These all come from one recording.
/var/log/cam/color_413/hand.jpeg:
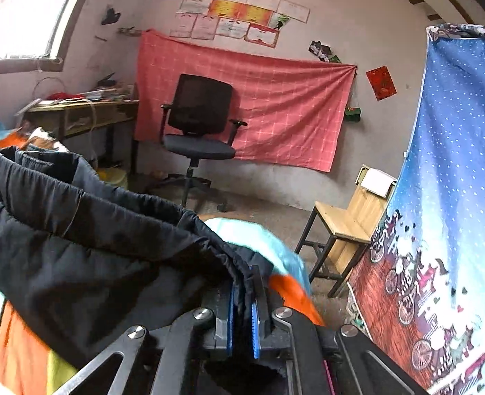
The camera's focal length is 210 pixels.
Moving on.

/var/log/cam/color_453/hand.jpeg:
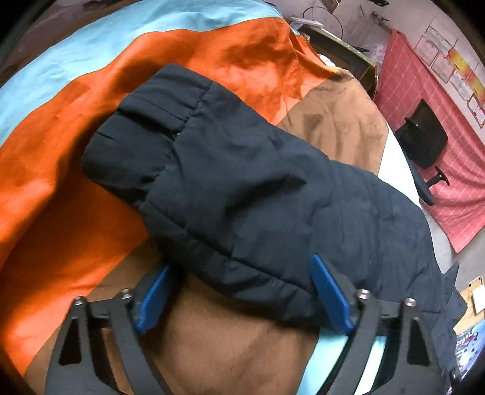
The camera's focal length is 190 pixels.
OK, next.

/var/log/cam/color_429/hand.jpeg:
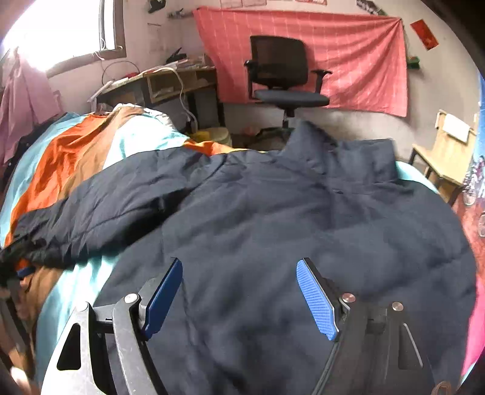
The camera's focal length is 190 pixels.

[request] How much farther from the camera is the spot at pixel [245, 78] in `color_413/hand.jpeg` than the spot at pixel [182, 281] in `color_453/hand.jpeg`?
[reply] 1.48 m
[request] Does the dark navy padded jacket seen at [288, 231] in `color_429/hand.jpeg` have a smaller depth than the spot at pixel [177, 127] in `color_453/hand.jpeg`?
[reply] No
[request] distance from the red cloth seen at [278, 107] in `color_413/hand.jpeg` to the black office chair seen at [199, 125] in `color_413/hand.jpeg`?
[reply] Roughly 0.69 m
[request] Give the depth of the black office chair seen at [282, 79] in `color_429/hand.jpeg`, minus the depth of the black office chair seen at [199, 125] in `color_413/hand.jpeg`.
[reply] -0.43 m
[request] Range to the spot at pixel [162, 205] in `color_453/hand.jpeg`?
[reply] Roughly 0.07 m
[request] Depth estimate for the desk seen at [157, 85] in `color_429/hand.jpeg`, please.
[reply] Roughly 0.67 m
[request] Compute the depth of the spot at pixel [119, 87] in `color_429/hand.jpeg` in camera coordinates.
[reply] Roughly 0.57 m
